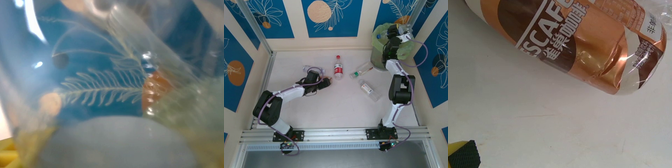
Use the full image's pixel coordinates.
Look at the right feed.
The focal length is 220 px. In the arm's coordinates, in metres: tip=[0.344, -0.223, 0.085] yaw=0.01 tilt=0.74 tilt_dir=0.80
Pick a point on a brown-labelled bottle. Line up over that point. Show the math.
Brown-labelled bottle: pixel (569, 20)
Spot straight below the gripper: (531, 126)
Gap right in the image ≈ -0.001 m
Gap up in the image ≈ 0.059 m
Image right, in the arm's axes = (cos(yaw), sin(yaw)) = (cos(0.01), sin(0.01)) = (1.000, 0.010)
Image up, in the arm's axes = (-sin(yaw), cos(yaw)) = (-0.010, 1.000)
Move = gap right × image right + gap up × image up = -0.001 × (1.000, 0.010) + 0.059 × (-0.010, 1.000) = (-0.002, 0.059) m
Goal = tip + move = (0.344, -0.223) + (-0.002, 0.059) = (0.342, -0.164) m
Distance to move = √((-0.002)² + 0.059²) = 0.059 m
Lined up before moving (within 0.02 m)? 0.059 ≥ 0.02, so no
